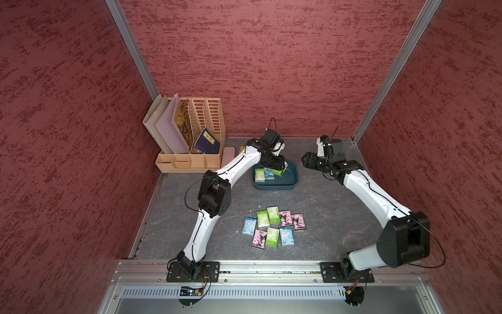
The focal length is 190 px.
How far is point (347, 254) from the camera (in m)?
0.670
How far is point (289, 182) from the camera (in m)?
1.014
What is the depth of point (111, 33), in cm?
72.8
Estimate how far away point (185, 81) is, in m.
0.974
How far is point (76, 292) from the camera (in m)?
0.595
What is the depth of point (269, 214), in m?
0.887
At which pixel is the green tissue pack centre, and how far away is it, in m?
(273, 212), 0.884 m
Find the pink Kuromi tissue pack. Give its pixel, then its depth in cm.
(286, 220), 86.7 cm
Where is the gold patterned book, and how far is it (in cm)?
(183, 122), 103.7 cm
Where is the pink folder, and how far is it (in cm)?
(173, 140), 102.3 cm
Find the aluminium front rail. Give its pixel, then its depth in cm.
(238, 280), 74.6 cm
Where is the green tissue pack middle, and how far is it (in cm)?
(263, 219), 86.8 cm
